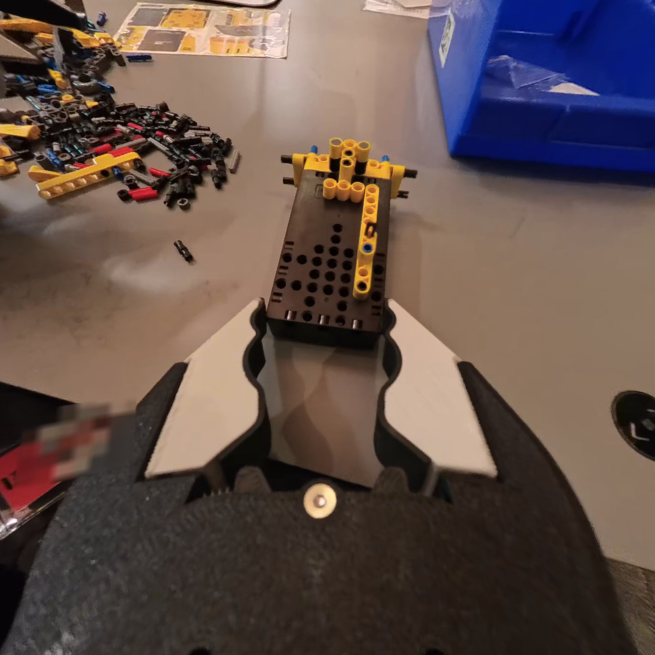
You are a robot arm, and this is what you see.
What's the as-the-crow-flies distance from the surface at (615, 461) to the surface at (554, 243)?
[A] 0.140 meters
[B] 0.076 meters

[A]

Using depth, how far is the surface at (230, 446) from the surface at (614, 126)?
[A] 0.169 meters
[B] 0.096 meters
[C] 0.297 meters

[C]

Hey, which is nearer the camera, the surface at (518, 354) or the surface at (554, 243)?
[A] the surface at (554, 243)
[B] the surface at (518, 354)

[B]

